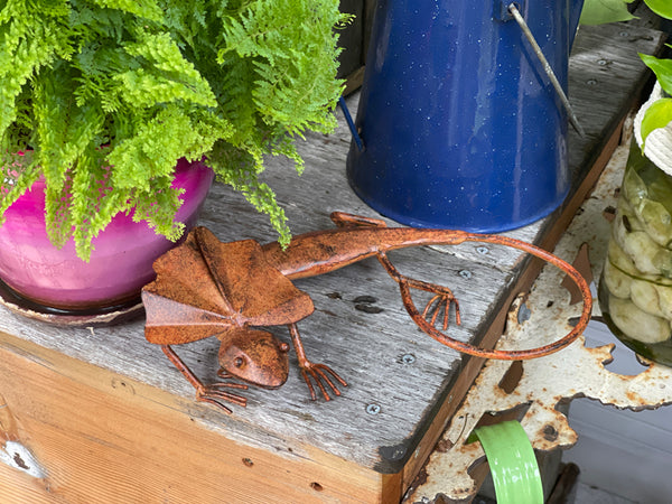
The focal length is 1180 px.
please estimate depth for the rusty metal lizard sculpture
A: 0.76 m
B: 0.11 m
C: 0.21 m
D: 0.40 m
A: 0.76 m
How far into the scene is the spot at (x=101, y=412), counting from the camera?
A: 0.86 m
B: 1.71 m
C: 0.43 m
A: 0.86 m
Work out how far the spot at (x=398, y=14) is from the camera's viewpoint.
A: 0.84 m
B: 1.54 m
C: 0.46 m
A: 0.84 m
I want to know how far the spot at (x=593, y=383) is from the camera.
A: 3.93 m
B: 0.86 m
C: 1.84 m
B: 0.86 m
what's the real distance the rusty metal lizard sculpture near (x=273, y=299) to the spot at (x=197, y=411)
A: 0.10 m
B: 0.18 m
A: 0.10 m
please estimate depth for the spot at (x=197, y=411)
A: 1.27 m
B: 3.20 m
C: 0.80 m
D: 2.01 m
C: 0.80 m
